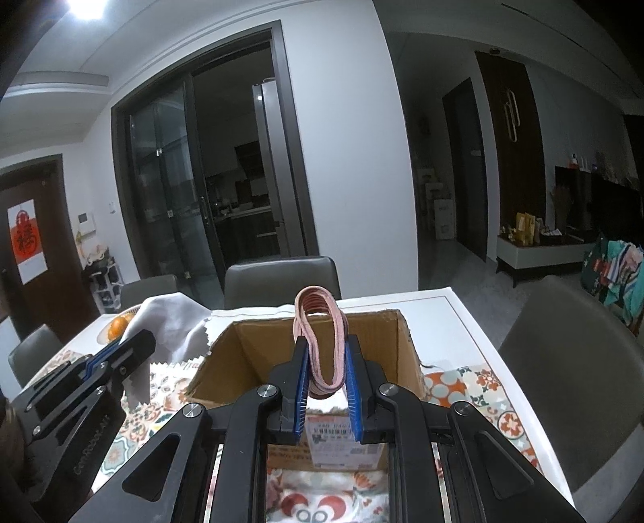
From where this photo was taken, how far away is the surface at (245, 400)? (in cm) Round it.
Maybe 7 cm.
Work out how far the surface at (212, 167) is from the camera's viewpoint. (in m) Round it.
About 3.26 m.
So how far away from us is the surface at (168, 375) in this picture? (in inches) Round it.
Roughly 17 in.
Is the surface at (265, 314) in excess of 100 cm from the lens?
no
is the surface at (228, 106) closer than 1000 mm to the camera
no
